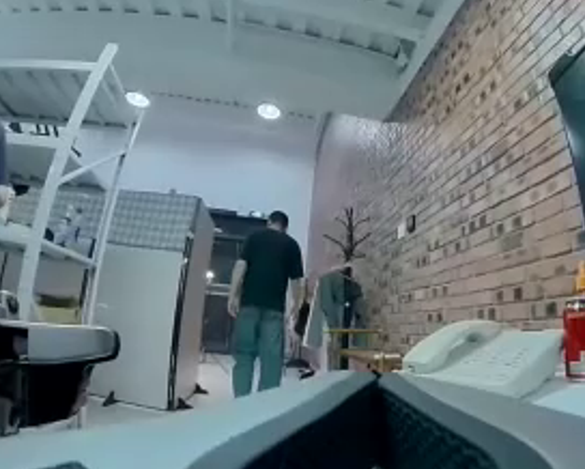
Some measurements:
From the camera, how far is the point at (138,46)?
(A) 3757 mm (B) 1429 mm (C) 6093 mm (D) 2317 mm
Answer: (D) 2317 mm
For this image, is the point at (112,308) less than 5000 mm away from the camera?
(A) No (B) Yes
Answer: (B) Yes
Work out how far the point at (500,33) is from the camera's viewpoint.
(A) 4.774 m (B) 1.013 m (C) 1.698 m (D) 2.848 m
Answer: (B) 1.013 m
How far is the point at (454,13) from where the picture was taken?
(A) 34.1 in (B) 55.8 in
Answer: (B) 55.8 in
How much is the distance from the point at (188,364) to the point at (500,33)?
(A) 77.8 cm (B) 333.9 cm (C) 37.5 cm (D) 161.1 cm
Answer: (B) 333.9 cm
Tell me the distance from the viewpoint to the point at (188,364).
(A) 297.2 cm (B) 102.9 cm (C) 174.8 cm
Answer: (A) 297.2 cm
